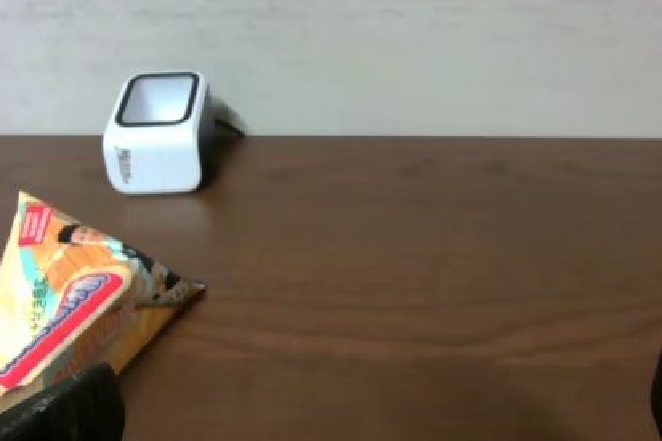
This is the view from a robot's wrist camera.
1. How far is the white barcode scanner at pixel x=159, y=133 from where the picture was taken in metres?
0.465
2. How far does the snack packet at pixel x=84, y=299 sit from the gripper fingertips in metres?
0.253
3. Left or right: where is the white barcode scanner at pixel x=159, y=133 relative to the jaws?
left
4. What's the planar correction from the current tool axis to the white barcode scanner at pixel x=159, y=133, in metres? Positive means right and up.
(-0.198, -0.056)
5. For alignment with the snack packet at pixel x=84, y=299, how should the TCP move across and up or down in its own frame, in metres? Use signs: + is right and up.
(-0.164, -0.091)
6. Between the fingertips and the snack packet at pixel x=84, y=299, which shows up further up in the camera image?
the snack packet at pixel x=84, y=299
